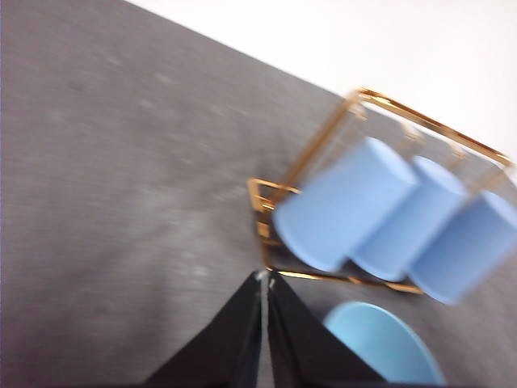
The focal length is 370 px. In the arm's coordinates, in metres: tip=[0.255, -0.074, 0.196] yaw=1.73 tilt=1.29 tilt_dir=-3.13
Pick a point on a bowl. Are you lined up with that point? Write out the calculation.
Bowl: pixel (384, 348)
Where the gripper would land if it went straight down: below the image
Offset right in the image: about 0.189 m
Offset up in the image: about 0.091 m
Image right, in the arm's axes = (cos(yaw), sin(yaw)) = (cos(1.73), sin(1.73)) = (-0.159, 0.987)
Image up, in the arm's axes = (-sin(yaw), cos(yaw)) = (-0.987, -0.159)
Move = offset right * image right + offset up * image up = 0.189 * (-0.159, 0.987) + 0.091 * (-0.987, -0.159) = (-0.120, 0.172) m
New position = tip + move = (0.255, -0.074) + (-0.120, 0.172) = (0.135, 0.098) m
Distance to move = sqrt((-0.120)^2 + 0.172^2) = 0.210 m
Lined up (within 0.02 m)? 0.210 >= 0.02, so no
